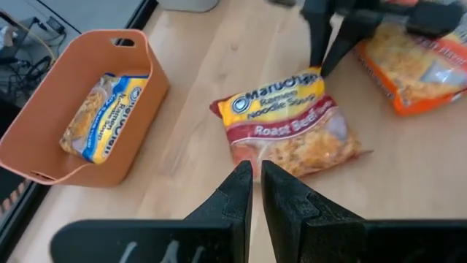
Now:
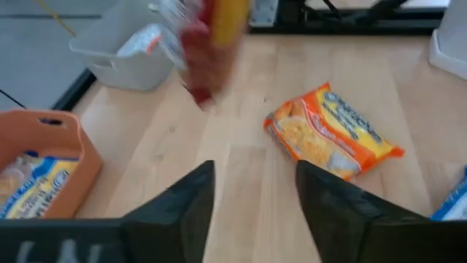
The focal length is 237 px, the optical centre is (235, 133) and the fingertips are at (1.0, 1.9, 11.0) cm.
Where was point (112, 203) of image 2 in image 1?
[180, 118]
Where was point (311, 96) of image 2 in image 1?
out of view
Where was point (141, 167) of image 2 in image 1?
[205, 87]
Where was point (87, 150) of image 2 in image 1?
[155, 67]
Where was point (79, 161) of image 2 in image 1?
[148, 77]
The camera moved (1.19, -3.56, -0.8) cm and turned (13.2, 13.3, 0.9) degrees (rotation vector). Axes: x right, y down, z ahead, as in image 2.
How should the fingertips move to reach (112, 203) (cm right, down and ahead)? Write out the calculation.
Match in image 1: (180, 118)
Lens distortion: small
With the camera's turn undone = (180, 118) rotated by (-13.2, -13.3, -0.9) degrees = (116, 176)
Disparity in y = 176 − 203 = -27 px
Pixels from centre = 176 − 133 = 43 px
Depth = (focal length × move down − pixels from centre × move ahead) ÷ disparity = (237 × (-3.56) − 43 × (-0.8)) ÷ (-27) = (-843.72 − (-34.4)) ÷ (-27) = -809.32 ÷ (-27) = 30.0 cm
Right of the camera ≈ -15.8 cm
Down from the camera ≈ 8.9 cm
From the fingertips = (right, down, depth) − fingertips = (-15.8, 8.9, 30.0) − (1.0, 1.9, 11.0) = (-16.8, 7.0, 19.0) cm
Between the fingers? no
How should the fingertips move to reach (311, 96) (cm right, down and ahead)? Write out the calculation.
Match in image 1: out of view, so can't triangulate
Depth ≈ 32.8 cm
Right of the camera ≈ 10.7 cm
Down from the camera ≈ -5.2 cm
From the fingertips = (right, down, depth) − fingertips = (10.7, -5.2, 32.8) − (1.0, 1.9, 11.0) = (9.7, -7.1, 21.8) cm
Between the fingers? no
